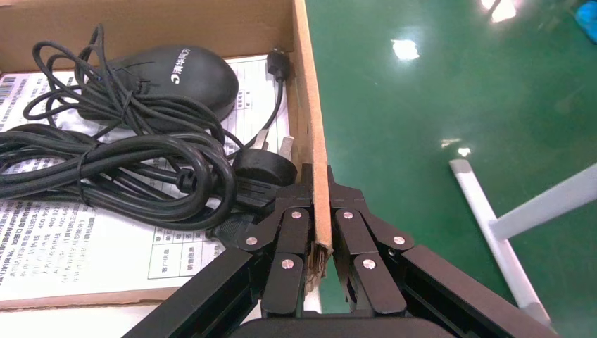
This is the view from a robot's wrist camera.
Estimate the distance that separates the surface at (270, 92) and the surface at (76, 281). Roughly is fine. approximately 7 inches
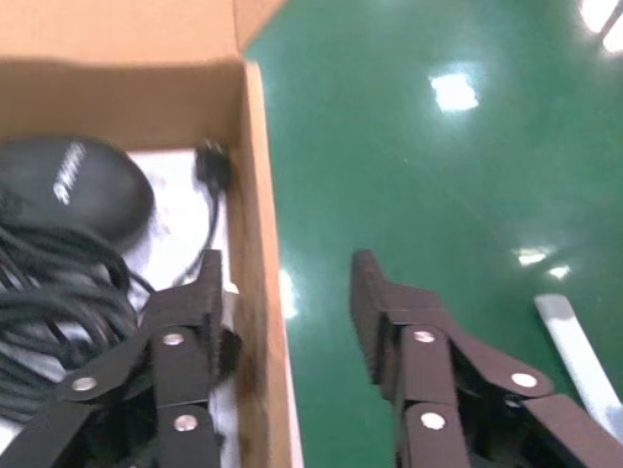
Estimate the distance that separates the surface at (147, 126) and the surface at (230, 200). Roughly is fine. approximately 2 inches
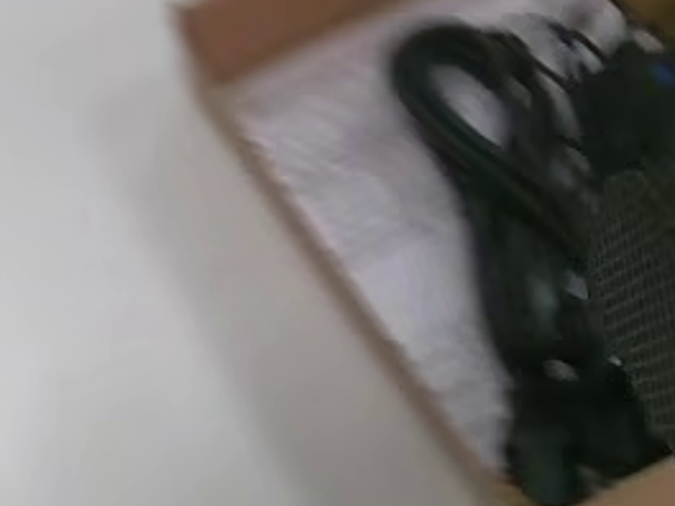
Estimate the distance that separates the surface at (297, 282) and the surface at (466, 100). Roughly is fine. approximately 4 inches
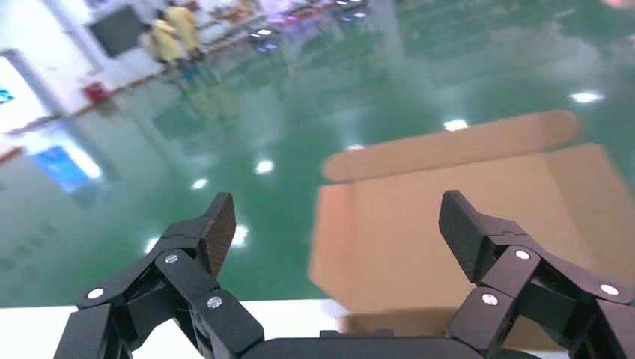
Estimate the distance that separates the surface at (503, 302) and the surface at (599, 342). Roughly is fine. approximately 1 inch
